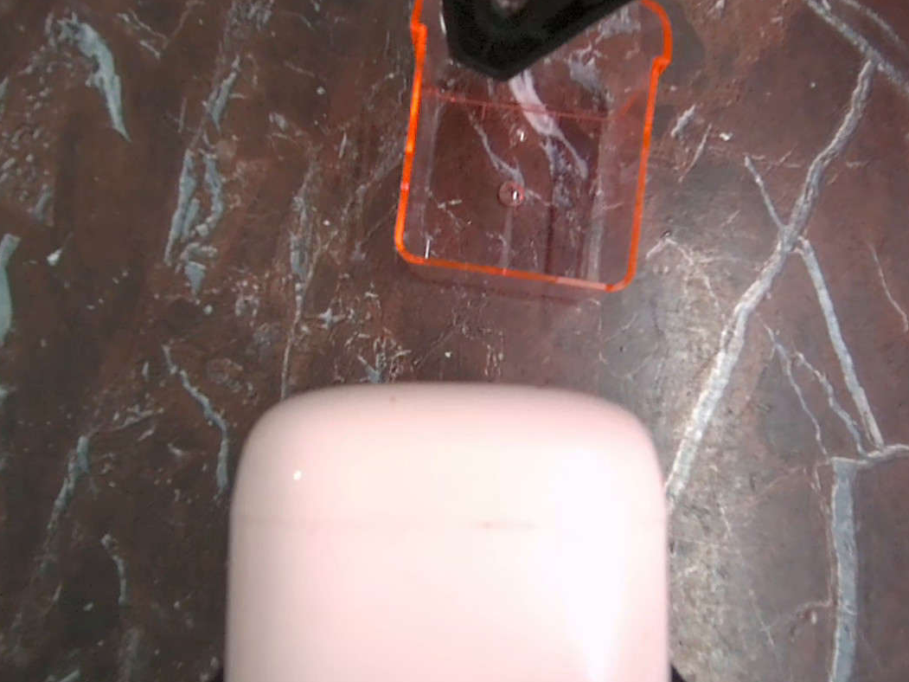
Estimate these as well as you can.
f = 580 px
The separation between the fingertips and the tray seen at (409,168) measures 10.5 cm.
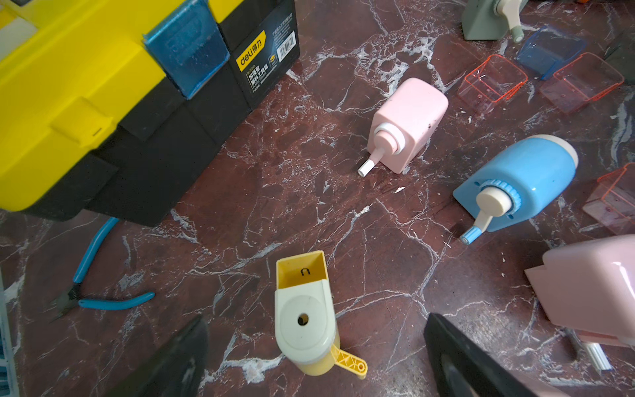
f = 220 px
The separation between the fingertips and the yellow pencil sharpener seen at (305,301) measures 8.5 cm.
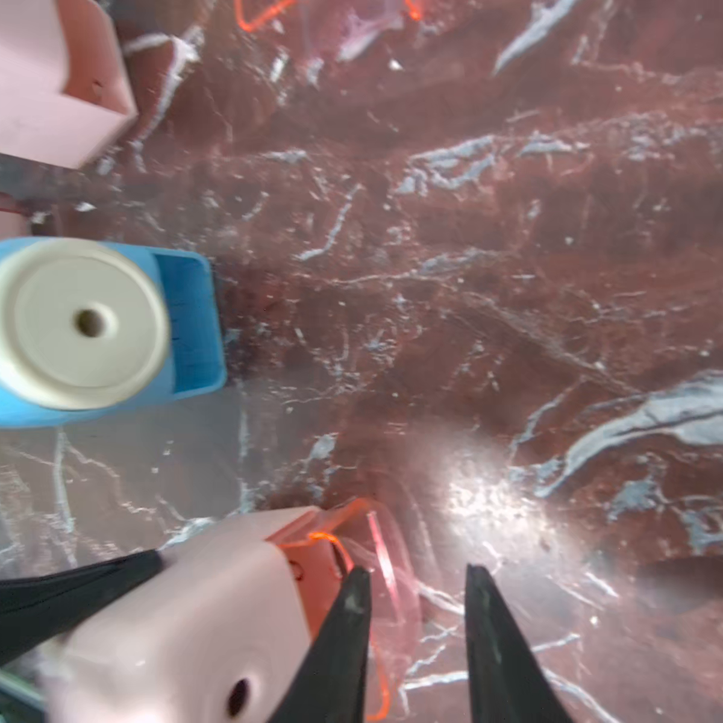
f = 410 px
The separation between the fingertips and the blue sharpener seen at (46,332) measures 12.0 cm.
